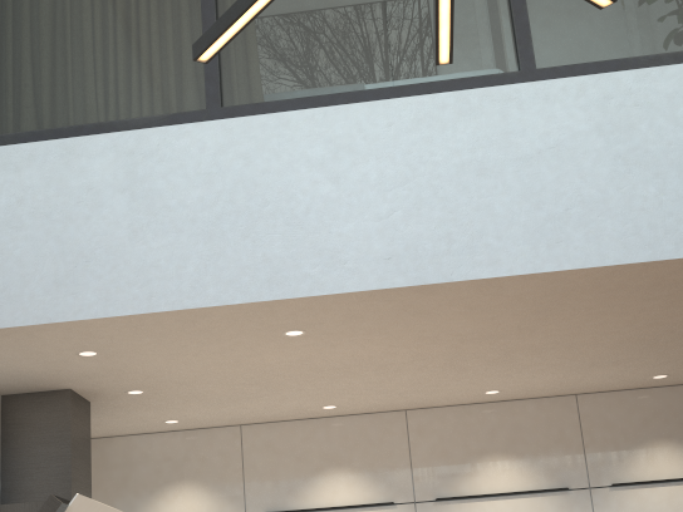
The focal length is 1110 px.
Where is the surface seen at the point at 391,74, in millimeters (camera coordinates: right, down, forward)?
(177, -654, 4065)

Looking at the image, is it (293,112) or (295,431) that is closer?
(293,112)

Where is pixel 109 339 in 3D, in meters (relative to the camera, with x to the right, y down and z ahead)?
(-0.86, 0.31, 4.06)

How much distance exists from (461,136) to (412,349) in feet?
3.39

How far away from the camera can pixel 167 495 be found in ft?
18.6

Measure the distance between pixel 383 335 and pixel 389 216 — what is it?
65 centimetres

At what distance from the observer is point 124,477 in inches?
225

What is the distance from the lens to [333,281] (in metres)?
3.78

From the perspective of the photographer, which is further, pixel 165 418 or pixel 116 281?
pixel 165 418

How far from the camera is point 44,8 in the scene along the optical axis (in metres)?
4.29

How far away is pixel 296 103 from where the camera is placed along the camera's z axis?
4034 mm

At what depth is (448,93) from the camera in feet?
13.0

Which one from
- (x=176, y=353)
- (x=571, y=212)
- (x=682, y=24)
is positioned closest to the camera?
(x=571, y=212)

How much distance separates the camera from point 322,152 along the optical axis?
394 centimetres

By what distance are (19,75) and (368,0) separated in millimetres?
1347

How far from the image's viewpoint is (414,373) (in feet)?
16.3

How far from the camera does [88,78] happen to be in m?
4.17

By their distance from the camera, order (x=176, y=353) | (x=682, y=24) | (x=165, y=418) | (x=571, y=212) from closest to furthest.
(x=571, y=212), (x=682, y=24), (x=176, y=353), (x=165, y=418)

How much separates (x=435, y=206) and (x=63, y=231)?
131 cm

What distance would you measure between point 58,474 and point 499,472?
2205mm

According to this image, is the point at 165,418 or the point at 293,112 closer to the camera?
the point at 293,112

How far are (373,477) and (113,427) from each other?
1342mm

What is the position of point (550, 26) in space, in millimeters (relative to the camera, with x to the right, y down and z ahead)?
(748, -821, 4074)
